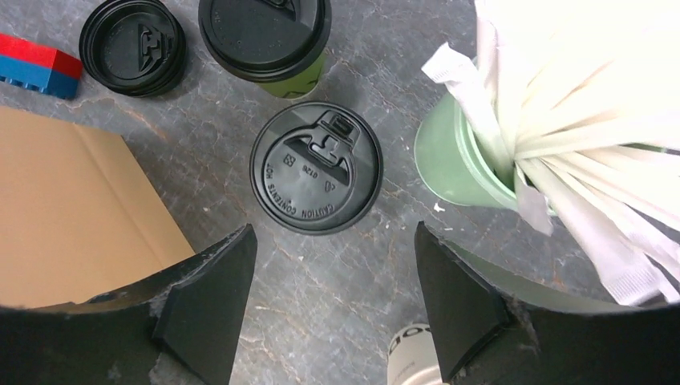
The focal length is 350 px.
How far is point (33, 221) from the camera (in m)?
0.202
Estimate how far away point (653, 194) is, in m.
0.139
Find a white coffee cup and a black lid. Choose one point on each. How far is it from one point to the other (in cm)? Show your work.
White coffee cup: pixel (411, 354), depth ≈ 26.4 cm
Black lid: pixel (317, 154), depth ≈ 22.4 cm
Gap in the image plane ≈ 16.4 cm
Depth gap = 26.4 - 22.4 = 4.0 cm
Distance = sqrt(gap in the image plane^2 + depth gap^2) = sqrt(16.4^2 + 4.0^2) = 16.9 cm
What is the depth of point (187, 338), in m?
0.082
